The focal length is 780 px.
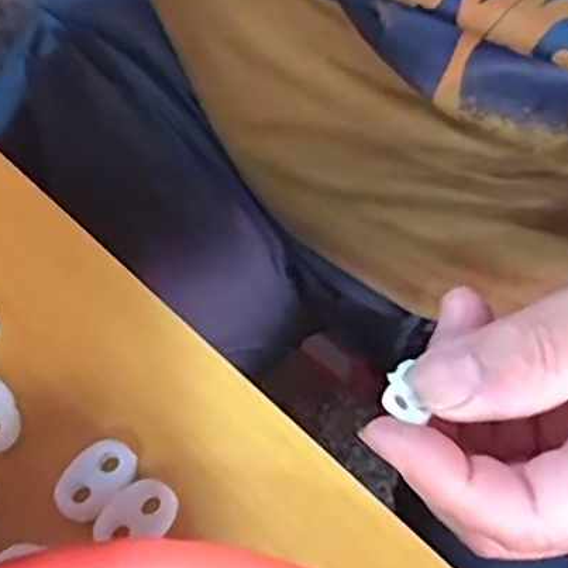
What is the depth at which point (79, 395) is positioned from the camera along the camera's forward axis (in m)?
0.215

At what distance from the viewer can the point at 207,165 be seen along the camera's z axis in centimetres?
31.7

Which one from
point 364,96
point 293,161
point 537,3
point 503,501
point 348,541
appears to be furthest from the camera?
point 293,161

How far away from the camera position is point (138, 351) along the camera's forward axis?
222 millimetres

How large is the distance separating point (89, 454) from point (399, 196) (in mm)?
143

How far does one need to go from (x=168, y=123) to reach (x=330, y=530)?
0.183 m

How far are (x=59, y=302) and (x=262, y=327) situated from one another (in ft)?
0.410

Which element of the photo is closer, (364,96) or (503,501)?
(503,501)

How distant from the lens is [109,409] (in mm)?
213

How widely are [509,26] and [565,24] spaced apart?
0.015 m

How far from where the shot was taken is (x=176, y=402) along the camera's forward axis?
215mm

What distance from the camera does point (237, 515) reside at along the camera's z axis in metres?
0.198

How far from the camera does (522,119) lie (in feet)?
0.791

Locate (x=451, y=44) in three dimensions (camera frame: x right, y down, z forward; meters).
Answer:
(0.049, -0.070, 0.234)

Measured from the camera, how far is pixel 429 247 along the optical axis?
0.942ft

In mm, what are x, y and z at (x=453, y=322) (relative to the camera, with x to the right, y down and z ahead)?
(43, 10, 200)

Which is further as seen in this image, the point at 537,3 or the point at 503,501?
the point at 537,3

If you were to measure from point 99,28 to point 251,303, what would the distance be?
0.131 metres

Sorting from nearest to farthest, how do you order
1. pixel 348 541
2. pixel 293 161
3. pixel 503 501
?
pixel 503 501
pixel 348 541
pixel 293 161

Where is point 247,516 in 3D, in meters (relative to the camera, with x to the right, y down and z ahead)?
(-0.009, 0.059, 0.198)

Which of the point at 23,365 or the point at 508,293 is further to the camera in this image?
the point at 508,293

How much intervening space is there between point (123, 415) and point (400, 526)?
7.9 centimetres

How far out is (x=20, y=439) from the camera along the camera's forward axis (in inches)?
8.20
